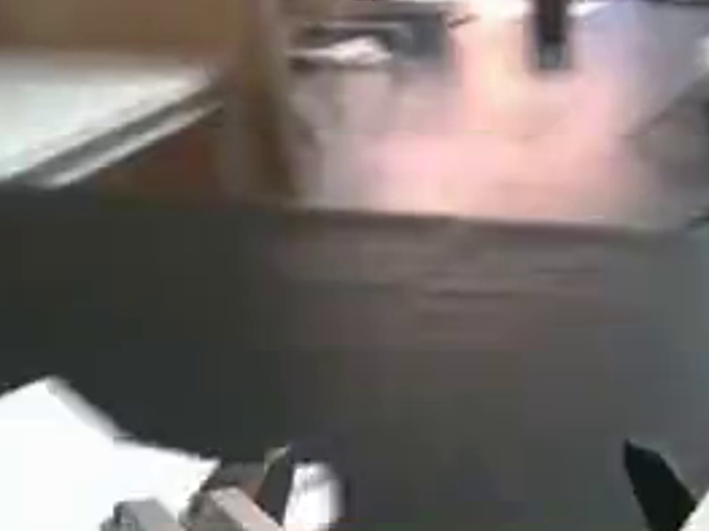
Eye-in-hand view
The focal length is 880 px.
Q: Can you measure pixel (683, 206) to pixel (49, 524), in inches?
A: The distance from pixel (683, 206) to pixel (49, 524) is 111.1 inches.
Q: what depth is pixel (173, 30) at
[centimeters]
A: Looking through the camera, pixel (173, 30) is about 144.9 centimeters away.
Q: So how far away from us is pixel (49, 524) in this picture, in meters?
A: The distance between the lens and pixel (49, 524) is 0.360 meters.
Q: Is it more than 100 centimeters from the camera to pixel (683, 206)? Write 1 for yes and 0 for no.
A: 1
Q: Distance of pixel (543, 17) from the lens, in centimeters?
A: From the lens, pixel (543, 17) is about 558.8 centimeters away.
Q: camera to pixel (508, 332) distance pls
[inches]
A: In this image, the depth of pixel (508, 332) is roughly 18.9 inches.
